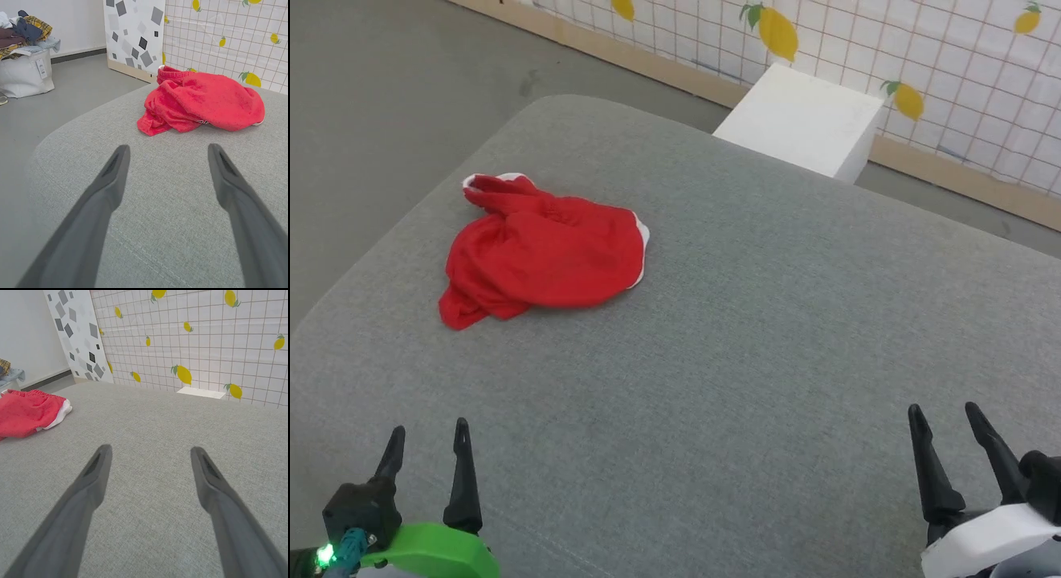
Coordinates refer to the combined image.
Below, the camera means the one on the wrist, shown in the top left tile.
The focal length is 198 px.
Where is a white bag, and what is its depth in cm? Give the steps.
Pixel: (19, 76)
Opposite edges: (17, 57), (24, 97)
Size in pixels = √((24 − 17)² + (97 − 57)²) = 41 px
True size ≈ 20.6 cm
Distance = focal length × true size ÷ size in pixels = 198 × 20.6 ÷ 41 = 99.5 cm
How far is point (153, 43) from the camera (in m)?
1.145
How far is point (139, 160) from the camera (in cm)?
26.3
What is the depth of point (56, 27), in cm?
140.6
